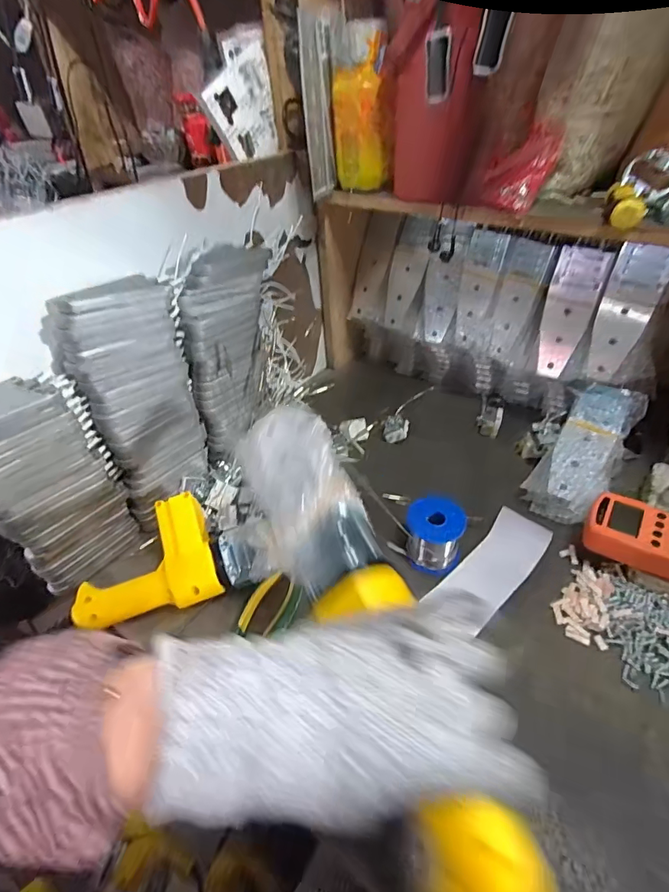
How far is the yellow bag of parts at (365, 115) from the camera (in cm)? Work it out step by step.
Endpoints: (357, 19), (366, 192)
Physical span ≈ 22.0 cm
Apparent span = √((366 - 357)² + (192 - 19)²) = 173 px
Focal length ≈ 440 px
Distance = focal length × physical span / apparent span = 440 × 22.0 / 173 = 56.0 cm
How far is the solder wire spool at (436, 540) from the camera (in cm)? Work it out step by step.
Endpoints: (436, 495), (436, 575)
Physical span ≈ 9.1 cm
Apparent span = 575 - 495 = 80 px
Distance = focal length × physical span / apparent span = 440 × 9.1 / 80 = 50.0 cm
